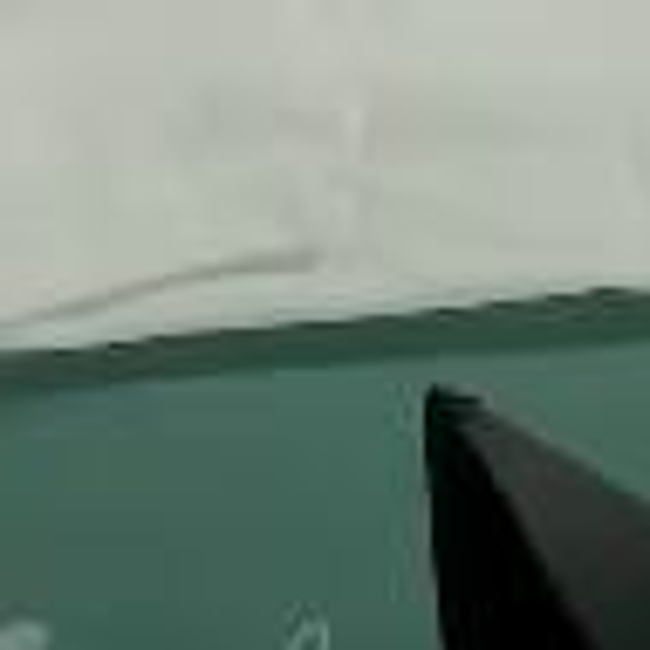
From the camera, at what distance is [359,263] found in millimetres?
388

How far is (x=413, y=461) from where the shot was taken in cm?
39.9

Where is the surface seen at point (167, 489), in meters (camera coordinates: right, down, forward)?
(-0.035, 0.036, 0.368)

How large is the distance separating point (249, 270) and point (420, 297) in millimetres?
46

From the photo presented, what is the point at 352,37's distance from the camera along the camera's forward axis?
38.3cm

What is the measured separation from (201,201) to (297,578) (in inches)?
3.56

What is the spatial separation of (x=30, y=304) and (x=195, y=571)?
72 mm

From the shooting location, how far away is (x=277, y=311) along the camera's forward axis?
37.9 centimetres

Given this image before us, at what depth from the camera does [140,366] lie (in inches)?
14.30

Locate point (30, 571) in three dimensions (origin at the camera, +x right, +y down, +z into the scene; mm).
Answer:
(-63, 53, 354)

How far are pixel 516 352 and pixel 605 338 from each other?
2.7 cm

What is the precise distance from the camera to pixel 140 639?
1.206 feet

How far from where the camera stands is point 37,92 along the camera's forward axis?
34.7 cm

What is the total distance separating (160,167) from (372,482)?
0.302 ft

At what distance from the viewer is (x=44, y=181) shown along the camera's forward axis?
1.145ft

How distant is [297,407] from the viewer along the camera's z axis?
383 millimetres

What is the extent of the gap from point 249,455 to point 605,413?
0.10 metres

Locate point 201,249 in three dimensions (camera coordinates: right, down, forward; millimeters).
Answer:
(-28, -17, 368)
